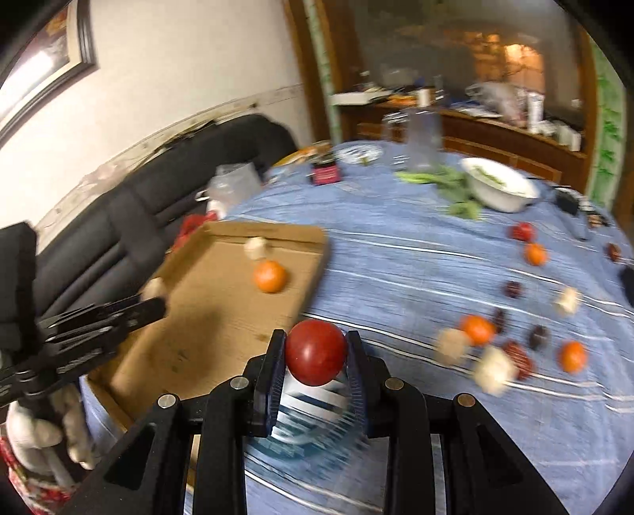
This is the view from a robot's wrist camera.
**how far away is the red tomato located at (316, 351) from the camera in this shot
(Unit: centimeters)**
10.1 centimeters

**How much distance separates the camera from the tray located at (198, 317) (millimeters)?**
270 millimeters

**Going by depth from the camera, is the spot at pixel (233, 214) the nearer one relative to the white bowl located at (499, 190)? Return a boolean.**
false

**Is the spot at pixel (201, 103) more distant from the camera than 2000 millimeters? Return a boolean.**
false

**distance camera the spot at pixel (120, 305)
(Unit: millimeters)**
165 millimeters

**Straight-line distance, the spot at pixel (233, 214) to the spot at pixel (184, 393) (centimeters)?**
32.8 centimeters

